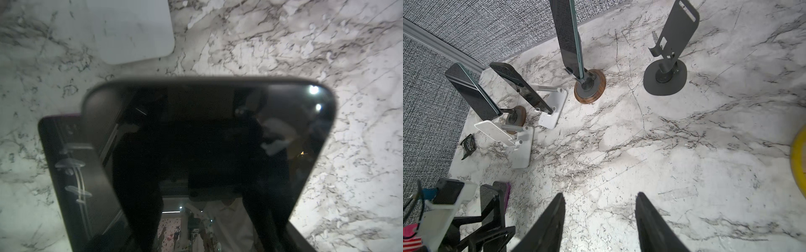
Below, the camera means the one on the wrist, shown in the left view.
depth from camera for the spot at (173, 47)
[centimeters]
Estimated at 12.2 centimeters.
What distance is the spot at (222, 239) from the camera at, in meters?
Around 0.067 meters.
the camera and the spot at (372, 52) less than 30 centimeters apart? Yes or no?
Yes
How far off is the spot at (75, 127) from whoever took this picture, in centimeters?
Looks like 12.6 centimeters.
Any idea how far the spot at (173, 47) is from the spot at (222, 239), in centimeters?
Around 13.3 centimeters, point to point.
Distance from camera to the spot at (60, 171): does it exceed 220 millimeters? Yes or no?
No
